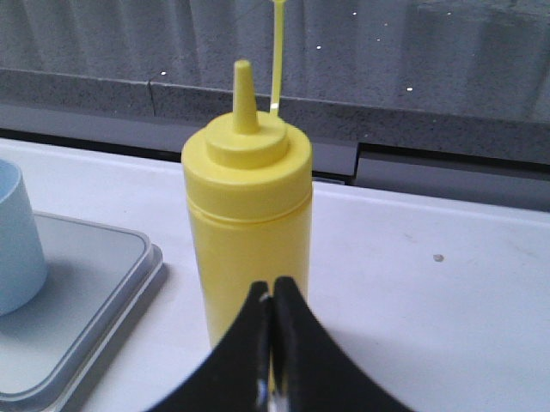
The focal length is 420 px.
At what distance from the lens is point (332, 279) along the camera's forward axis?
33.8cm

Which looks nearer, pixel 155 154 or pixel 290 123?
pixel 290 123

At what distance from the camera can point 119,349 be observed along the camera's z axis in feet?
0.952

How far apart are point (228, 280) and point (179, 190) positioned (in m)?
0.256

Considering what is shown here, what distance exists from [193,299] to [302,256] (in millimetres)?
148

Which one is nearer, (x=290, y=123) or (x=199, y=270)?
(x=199, y=270)

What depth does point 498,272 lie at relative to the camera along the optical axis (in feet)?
1.111

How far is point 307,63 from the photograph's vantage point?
1.562 ft

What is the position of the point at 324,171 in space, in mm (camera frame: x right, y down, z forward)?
(50, -28, 456)

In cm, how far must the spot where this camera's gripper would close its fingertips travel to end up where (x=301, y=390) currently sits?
5.2

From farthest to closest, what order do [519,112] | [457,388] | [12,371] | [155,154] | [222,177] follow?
[155,154] > [519,112] > [457,388] > [12,371] > [222,177]

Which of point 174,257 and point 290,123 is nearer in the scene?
point 174,257

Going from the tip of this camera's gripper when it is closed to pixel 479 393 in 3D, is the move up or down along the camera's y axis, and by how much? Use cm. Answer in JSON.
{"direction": "down", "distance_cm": 8.9}

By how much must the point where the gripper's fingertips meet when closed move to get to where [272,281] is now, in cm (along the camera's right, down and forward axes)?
(-0.3, 0.9, 8.6)

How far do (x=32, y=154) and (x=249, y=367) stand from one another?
1.748 feet

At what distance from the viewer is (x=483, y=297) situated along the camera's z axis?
31.9 centimetres

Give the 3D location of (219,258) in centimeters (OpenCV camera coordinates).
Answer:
(-2.7, 2.9, 19.6)

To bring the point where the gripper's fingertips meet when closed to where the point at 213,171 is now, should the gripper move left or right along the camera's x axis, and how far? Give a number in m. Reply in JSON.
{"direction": "left", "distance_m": 0.028}

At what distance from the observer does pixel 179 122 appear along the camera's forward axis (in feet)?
1.524

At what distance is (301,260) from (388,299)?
14.1 cm

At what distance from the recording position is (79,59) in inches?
19.55

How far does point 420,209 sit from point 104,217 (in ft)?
1.003

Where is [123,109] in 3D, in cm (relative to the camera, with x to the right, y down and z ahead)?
(-16.7, -9.5, 45.7)

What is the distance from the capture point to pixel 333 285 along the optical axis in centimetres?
33.2

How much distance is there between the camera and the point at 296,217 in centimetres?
18.7

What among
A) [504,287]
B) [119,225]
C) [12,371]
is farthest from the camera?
[119,225]

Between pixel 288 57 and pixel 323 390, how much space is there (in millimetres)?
466
